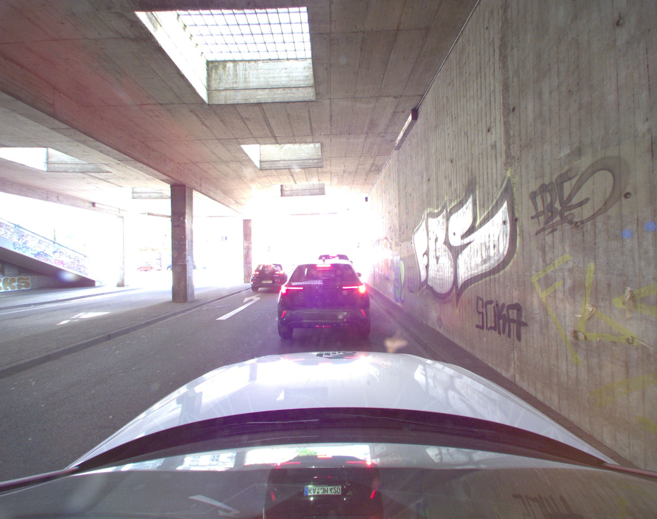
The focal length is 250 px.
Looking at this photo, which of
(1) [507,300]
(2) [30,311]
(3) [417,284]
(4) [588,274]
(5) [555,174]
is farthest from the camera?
(2) [30,311]

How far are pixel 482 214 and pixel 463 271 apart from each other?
36.6 inches

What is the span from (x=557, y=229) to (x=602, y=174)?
521mm

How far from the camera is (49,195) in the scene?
11.5 m

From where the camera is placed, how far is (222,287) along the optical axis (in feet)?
42.5

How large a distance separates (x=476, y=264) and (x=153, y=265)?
5384 centimetres

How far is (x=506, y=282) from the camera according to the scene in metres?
2.91

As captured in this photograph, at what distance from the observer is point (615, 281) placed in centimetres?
179

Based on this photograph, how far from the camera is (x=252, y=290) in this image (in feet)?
40.7

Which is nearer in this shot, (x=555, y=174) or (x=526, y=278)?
(x=555, y=174)

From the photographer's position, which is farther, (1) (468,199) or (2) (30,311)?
(2) (30,311)

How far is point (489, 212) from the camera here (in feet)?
10.4

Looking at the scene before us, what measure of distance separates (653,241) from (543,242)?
80cm

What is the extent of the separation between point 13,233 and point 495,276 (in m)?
19.1

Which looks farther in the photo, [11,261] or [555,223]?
[11,261]

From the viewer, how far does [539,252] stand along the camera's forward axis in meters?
2.44

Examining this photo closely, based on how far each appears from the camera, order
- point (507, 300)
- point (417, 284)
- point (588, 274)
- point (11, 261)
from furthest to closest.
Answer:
point (11, 261) → point (417, 284) → point (507, 300) → point (588, 274)

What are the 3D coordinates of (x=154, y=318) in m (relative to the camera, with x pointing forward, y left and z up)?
(6.14, 4.45, -1.50)

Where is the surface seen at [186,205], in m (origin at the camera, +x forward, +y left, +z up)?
(8.61, 5.13, 1.80)

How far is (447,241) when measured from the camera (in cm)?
434

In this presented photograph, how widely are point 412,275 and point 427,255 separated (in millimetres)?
1202

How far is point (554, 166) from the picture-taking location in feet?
7.38

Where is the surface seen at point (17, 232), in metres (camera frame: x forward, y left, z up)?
(11.75, 15.08, 1.20)
